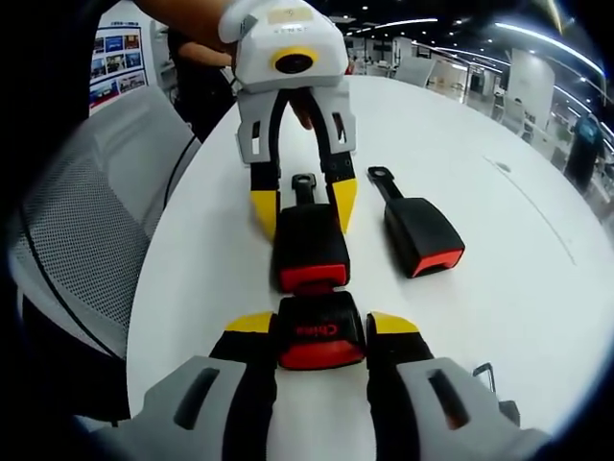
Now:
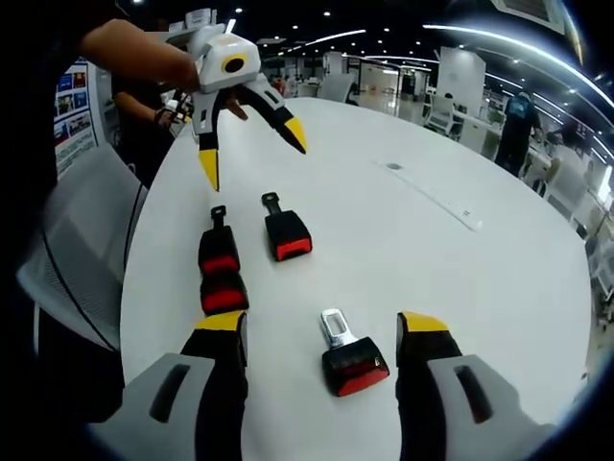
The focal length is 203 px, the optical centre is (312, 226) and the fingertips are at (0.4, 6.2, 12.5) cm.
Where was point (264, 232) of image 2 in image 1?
[383, 220]
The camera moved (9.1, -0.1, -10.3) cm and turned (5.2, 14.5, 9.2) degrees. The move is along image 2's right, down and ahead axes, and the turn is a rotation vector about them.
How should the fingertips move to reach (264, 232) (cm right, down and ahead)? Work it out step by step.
In image 1: (383, 220)
Lens distortion: small
Without the rotation = (383, 220) rotated by (-5.2, -14.5, -9.2) degrees = (329, 232)
Parallax in x = 329 - 264 = 65 px
Pixels from centre = 329 - 312 = 17 px
Depth = (focal length · move right - pixels from centre · move ahead) / parallax = (203 · 9.1 - 17 · (-10.3)) / 65 = (1847.3 - (-175.1)) / 65 = 2022.4 / 65 = 31.1 cm
Right of the camera ≈ -7.6 cm
Down from the camera ≈ 1.0 cm
Offset = (right, down, depth) - fingertips = (-7.6, 1.0, 31.1) - (0.4, 6.2, 12.5) = (-8.0, -5.2, 18.6) cm
Between the fingers? no
